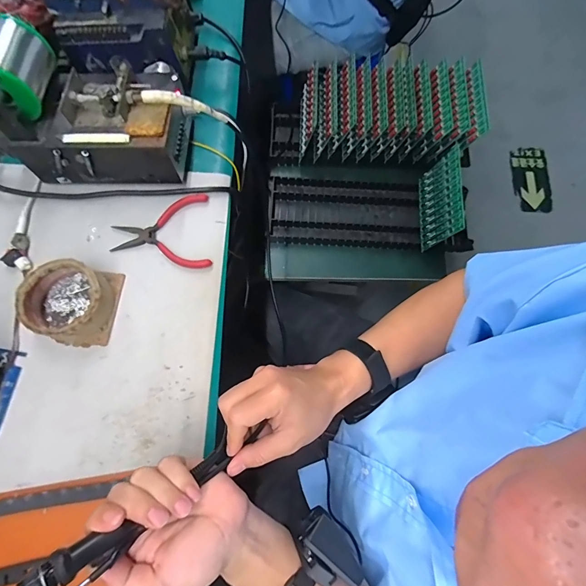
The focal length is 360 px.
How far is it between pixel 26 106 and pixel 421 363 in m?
0.508

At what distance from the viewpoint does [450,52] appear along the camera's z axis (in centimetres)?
151.1

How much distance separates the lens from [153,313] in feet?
1.372

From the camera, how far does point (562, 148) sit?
1.296m

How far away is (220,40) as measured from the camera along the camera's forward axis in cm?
52.2

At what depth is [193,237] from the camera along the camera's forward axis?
0.444 m

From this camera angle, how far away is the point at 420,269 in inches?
28.66

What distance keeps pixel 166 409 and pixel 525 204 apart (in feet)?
4.506

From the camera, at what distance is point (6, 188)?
0.439m

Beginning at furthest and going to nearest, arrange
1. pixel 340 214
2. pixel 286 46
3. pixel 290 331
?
pixel 286 46
pixel 340 214
pixel 290 331

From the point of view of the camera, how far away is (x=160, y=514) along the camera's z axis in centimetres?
27.4

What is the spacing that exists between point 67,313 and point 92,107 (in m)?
0.236

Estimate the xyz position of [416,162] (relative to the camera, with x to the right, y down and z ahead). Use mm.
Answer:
(258, -273, 749)

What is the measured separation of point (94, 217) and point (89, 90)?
0.143 m

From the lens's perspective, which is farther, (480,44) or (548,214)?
(480,44)

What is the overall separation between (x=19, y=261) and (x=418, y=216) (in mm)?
664

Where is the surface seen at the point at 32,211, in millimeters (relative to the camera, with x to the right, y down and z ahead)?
(-321, -100, 440)

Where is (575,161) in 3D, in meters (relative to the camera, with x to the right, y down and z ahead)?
(0.995, -0.463, 1.261)

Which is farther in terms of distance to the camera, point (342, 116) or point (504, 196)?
point (504, 196)

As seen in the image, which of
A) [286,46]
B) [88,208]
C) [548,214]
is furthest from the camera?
[548,214]

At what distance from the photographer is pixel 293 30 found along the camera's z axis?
0.809 m

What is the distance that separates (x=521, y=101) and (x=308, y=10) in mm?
1119

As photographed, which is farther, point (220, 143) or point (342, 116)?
point (342, 116)
